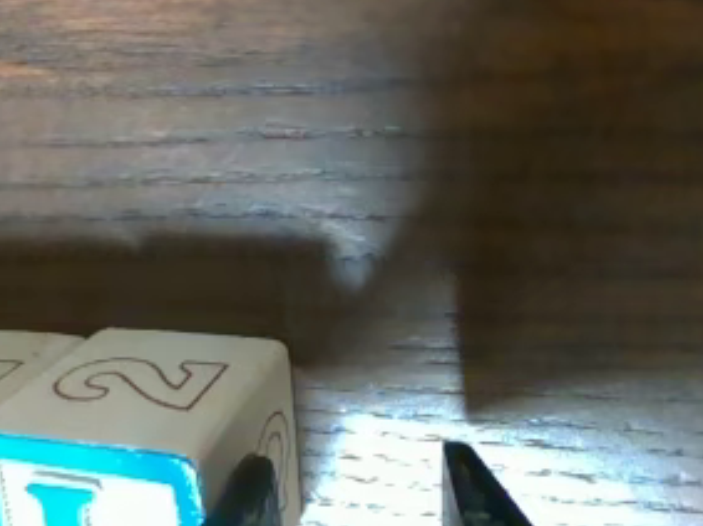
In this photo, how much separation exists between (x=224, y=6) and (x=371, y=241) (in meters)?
0.035

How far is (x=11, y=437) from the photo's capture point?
9.0 cm

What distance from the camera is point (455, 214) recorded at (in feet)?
0.327

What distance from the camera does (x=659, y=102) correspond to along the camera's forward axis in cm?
9.0

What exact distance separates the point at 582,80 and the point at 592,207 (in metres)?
0.015

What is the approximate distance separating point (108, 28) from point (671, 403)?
8.6 centimetres

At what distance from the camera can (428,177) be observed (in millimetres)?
99

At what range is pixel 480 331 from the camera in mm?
104

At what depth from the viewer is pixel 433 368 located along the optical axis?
107mm

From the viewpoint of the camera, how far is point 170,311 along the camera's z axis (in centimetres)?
11.4

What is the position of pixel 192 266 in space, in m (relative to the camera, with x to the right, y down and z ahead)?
(-0.022, 0.000, 0.111)

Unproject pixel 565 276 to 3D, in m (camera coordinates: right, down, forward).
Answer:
(0.026, 0.002, 0.099)

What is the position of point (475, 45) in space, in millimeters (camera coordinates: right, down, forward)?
(14, -25, 93)

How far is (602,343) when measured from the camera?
100mm

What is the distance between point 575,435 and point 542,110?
4.2cm

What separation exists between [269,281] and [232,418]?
0.022m

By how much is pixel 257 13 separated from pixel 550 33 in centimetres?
3.5

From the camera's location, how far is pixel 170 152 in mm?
106
